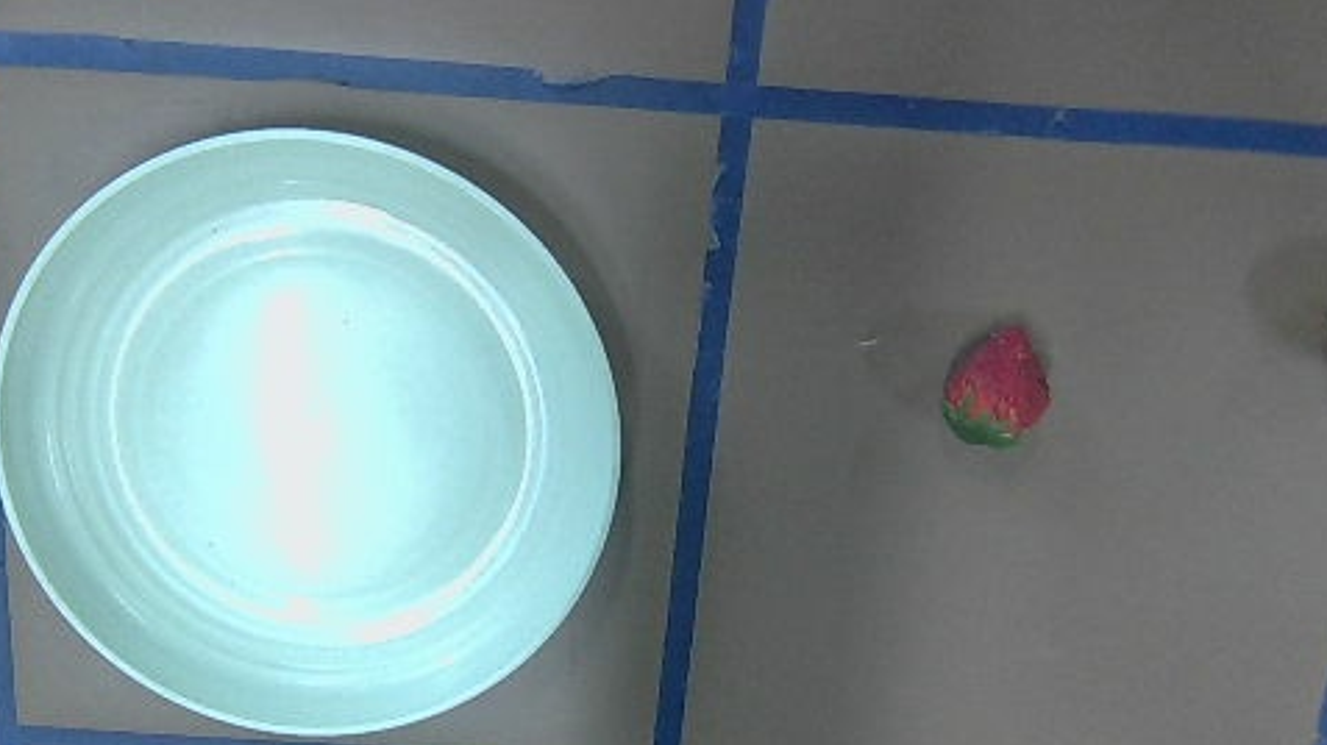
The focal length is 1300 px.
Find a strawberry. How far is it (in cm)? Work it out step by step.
Pixel: (997, 390)
Edges: (952, 429), (1037, 357)
Size in the image = sqrt((1037 - 952)^2 + (429 - 357)^2) = 111 px
Actual size ≈ 3.4 cm
Depth = focal length * actual size / size in the image = 1300 * 3.4 / 111 = 39.8 cm
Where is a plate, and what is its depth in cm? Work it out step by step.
Pixel: (304, 396)
Edges: (306, 132), (306, 732)
Size in the image = 732 - 132 = 600 px
Actual size ≈ 19.6 cm
Depth = focal length * actual size / size in the image = 1300 * 19.6 / 600 = 42.5 cm
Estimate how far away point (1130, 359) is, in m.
0.43
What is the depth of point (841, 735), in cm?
46.7
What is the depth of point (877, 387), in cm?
42.9
